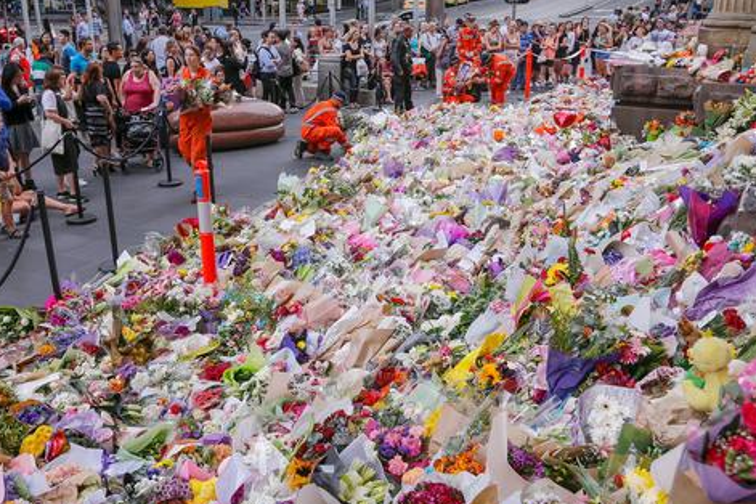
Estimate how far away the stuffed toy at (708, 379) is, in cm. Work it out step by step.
Opposite edges: (715, 336), (698, 413)
True span ≈ 27.6 cm
Apparent span = √((715 − 698)² + (413 − 336)²) = 79 px
Focal length ≈ 760 px
Distance = focal length × true span ÷ apparent span = 760 × 27.6 ÷ 79 = 265.5 cm
